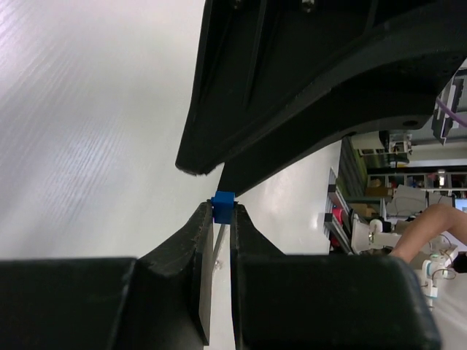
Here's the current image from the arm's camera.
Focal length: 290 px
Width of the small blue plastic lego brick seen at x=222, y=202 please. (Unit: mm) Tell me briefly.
Around 10 mm across.

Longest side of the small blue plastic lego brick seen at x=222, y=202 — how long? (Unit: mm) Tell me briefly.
It measures roughly 16 mm.

